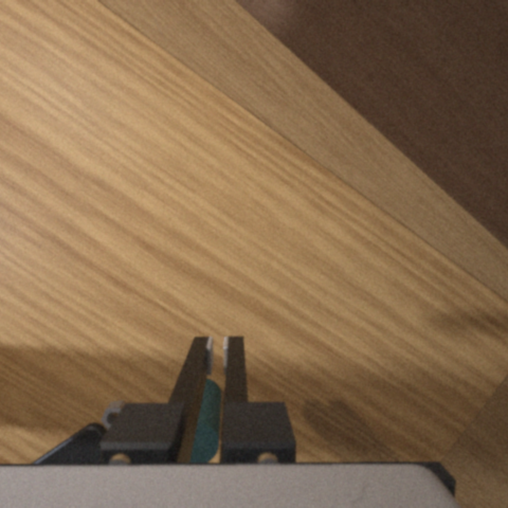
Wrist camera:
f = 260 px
Prompt: do i go right to grab the nut? Yes or no?
Response: No.

Prompt: Are my finger tips less than 50 millimeters off from the cylinder? Yes or no?
Response: No.

Prompt: Next target the point at (55,5): what gripper-frame move gets the fingertips there?
Response: Shift 135 millimeters left, 245 millimeters up and 80 millimeters forward.

Prompt: Horizontal and vertical move so the jaws point at the point at (118,254)?
Response: Jog 91 millimeters left and 47 millimeters up.

Prompt: Does reaching the point at (148,149) mean moving the hand left or right?
Response: Left for the point at (148,149).

